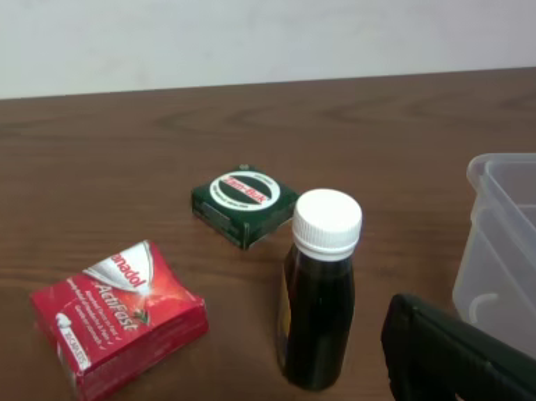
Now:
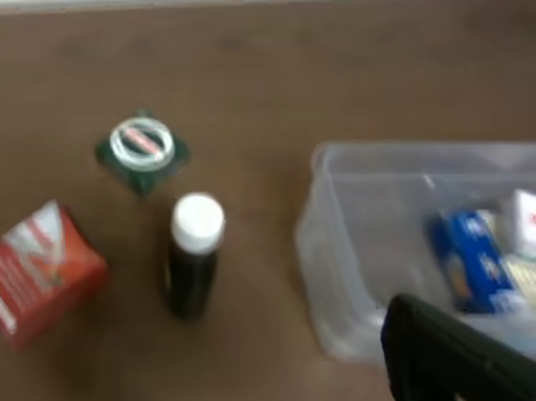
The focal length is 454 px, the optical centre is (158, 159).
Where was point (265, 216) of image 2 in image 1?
[404, 274]
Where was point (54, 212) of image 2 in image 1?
[144, 246]
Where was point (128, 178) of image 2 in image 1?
[229, 222]
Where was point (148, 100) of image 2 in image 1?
[251, 161]
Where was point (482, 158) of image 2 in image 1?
out of view
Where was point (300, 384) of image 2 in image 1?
out of view
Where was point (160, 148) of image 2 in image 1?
[266, 197]
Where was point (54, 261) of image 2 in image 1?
[141, 295]
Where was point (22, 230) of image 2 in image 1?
[107, 264]
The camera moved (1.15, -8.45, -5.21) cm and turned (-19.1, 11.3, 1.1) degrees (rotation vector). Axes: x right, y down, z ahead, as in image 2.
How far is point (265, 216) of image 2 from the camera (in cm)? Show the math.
In image 1: (404, 274)
Lens distortion: small
Corrected for the turn = (404, 274) rotated by (19.1, -11.3, -1.1) degrees = (294, 113)
Parallax in y = 113 - 216 = -103 px
Pixels from centre = 113 - 159 = -46 px
Depth = (focal length * move down - pixels from centre * move ahead) / parallax = (454 * (-8.45) - (-46) * (-5.21)) / (-103) = (-3836.3 - 239.66) / (-103) = -4075.96 / (-103) = 39.6 cm
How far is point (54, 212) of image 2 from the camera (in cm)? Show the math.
In image 1: (144, 246)
Lens distortion: small
Corrected for the turn = (144, 246) rotated by (19.1, -11.3, -1.1) degrees = (53, 94)
Parallax in y = 94 - 212 = -118 px
Pixels from centre = 94 - 159 = -65 px
Depth = (focal length * move down - pixels from centre * move ahead) / parallax = (454 * (-8.45) - (-65) * (-5.21)) / (-118) = (-3836.3 - 338.65) / (-118) = -4174.95 / (-118) = 35.4 cm
